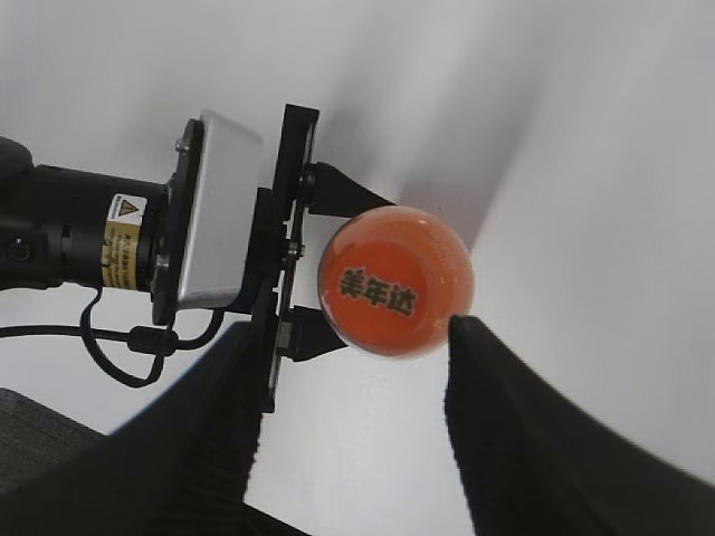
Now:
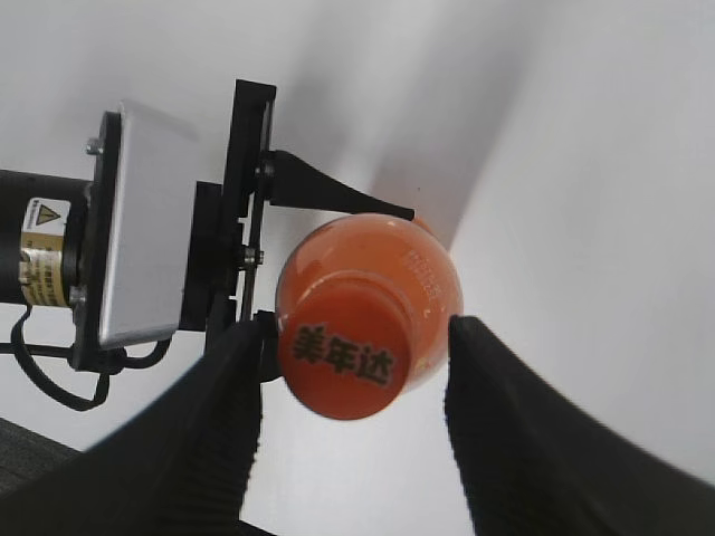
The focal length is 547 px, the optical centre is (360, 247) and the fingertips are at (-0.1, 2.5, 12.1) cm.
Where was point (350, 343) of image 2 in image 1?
[383, 282]
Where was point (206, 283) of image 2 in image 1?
[257, 269]
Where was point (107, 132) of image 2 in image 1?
[193, 134]
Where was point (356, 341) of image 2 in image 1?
[387, 281]
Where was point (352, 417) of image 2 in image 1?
[384, 343]
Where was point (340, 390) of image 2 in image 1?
[374, 319]
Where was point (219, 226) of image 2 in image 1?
[270, 221]
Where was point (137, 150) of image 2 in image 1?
[216, 148]
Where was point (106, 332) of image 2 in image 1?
[184, 290]
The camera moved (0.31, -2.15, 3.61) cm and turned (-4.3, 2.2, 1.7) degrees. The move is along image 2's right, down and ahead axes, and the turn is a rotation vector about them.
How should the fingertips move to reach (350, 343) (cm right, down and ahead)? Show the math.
Same point in image 1: (383, 282)
Lens distortion: small
Without the rotation = (383, 282) rotated by (4.3, -2.2, -1.7) degrees = (362, 241)
Shift in y = 241 - 343 = -102 px
Pixels from centre = 241 - 247 = -6 px
Depth = (focal length × move down - pixels from centre × move ahead) / shift = (547 × (-2.15) - (-6) × 3.61) / (-102) = (-1176.05 - (-21.66)) / (-102) = -1154.39 / (-102) = 11.3 cm
Right of the camera = (x - centre x) × depth / focal length = (350 - 360) × 11.3 / 547 = -0.2 cm
Down from the camera = (y - centre y) × depth / focal length = (343 - 247) × 11.3 / 547 = 2.0 cm
From the fingertips = (right, down, depth) - fingertips = (-0.2, 2.0, 11.3) - (-0.1, 2.5, 12.1) = (-0.1, -0.5, -0.8) cm
Is that point where the fingertips would close? yes
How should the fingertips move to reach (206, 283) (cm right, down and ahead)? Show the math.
Same point in image 1: (257, 269)
Lens distortion: small
Without the rotation = (257, 269) rotated by (4.3, -2.2, -1.7) degrees = (235, 231)
Shift in y = 231 - 283 = -52 px
Pixels from centre = 231 - 247 = -16 px
Depth = (focal length × move down - pixels from centre × move ahead) / shift = (547 × (-2.15) - (-16) × 3.61) / (-52) = (-1176.05 - (-57.76)) / (-52) = -1118.29 / (-52) = 21.5 cm
Right of the camera = (x - centre x) × depth / focal length = (206 - 360) × 21.5 / 547 = -6.1 cm
Down from the camera = (y - centre y) × depth / focal length = (283 - 247) × 21.5 / 547 = 1.4 cm
From the fingertips = (right, down, depth) - fingertips = (-6.1, 1.4, 21.5) - (-0.1, 2.5, 12.1) = (-6.0, -1.1, 9.4) cm
Is that point where the fingertips would close? no
